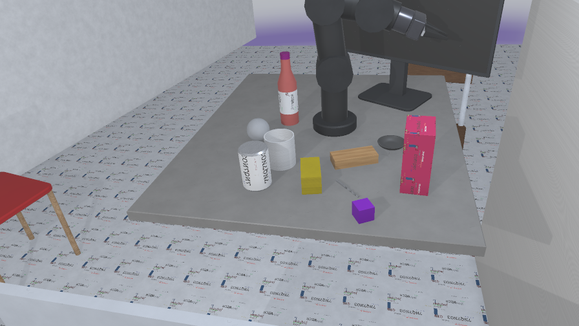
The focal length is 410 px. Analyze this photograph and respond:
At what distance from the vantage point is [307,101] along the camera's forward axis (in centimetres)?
149.2

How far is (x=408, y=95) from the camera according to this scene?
1.446m

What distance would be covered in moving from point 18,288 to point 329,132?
0.857 metres

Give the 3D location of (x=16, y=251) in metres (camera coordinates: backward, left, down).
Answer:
(-2.330, 1.559, 0.504)

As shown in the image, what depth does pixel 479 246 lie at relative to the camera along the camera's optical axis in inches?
32.09

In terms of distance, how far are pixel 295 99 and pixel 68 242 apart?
5.937 ft

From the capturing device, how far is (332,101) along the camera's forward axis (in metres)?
1.212

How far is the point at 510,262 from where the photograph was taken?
1.485m

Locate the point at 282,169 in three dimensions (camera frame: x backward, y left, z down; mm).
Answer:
(-1101, 20, 18)

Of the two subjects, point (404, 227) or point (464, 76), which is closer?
point (404, 227)

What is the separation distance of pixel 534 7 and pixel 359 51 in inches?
23.67

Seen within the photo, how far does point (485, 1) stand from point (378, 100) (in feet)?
1.452

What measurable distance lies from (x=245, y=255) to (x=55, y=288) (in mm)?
966

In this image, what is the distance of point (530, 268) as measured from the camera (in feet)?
4.196

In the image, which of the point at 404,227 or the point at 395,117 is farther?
the point at 395,117

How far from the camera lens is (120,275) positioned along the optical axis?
2.112m

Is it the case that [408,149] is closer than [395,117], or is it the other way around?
[408,149]

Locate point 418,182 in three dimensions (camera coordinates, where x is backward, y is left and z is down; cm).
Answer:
(-95.1, -30.0, 4.6)

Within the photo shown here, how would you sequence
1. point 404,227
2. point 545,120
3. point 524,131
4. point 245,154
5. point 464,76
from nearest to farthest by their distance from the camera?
point 404,227, point 245,154, point 545,120, point 524,131, point 464,76

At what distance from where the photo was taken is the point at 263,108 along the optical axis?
146.5cm

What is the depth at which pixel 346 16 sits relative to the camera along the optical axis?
1.108 m

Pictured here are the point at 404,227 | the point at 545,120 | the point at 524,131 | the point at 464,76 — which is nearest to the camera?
the point at 404,227

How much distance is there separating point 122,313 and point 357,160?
68.4 cm
